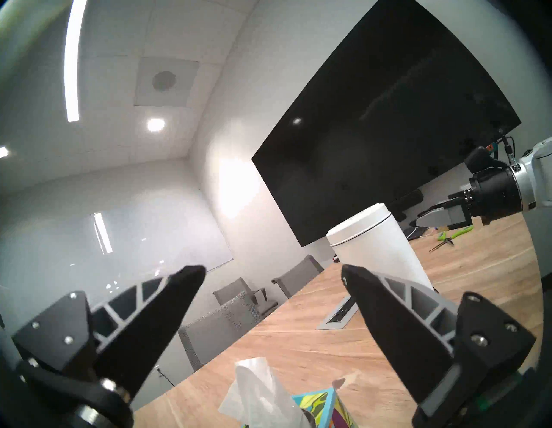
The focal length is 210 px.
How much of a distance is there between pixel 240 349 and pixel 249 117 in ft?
6.480

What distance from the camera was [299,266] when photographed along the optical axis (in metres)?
1.530

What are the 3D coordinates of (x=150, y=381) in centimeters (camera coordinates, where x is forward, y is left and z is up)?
(184.3, 131.7, -179.8)

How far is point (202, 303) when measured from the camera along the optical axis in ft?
8.286

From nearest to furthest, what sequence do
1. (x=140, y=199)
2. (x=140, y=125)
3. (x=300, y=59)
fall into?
(x=300, y=59)
(x=140, y=125)
(x=140, y=199)

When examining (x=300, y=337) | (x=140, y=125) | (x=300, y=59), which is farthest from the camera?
(x=140, y=125)

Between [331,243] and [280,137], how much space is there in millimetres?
1344

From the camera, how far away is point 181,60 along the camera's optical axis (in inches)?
72.09

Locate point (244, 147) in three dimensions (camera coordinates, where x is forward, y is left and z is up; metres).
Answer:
(2.246, 0.326, 0.707)

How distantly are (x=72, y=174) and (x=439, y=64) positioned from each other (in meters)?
3.709

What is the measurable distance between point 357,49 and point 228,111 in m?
1.580

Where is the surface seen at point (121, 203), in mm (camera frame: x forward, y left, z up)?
(2530, 1993, 121)

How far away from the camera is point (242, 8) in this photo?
5.248 ft

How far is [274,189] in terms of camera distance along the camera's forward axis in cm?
187.9

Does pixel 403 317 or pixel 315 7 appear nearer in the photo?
pixel 403 317

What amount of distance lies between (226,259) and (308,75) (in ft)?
7.972

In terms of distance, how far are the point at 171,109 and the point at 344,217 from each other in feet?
7.554

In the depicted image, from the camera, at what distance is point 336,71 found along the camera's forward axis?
3.920ft

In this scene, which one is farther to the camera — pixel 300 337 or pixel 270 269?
pixel 270 269

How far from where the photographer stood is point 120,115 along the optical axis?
6.577ft

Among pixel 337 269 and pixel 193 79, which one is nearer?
pixel 337 269

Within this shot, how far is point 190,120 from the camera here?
267.5 cm

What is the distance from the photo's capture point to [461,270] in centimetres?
47.5
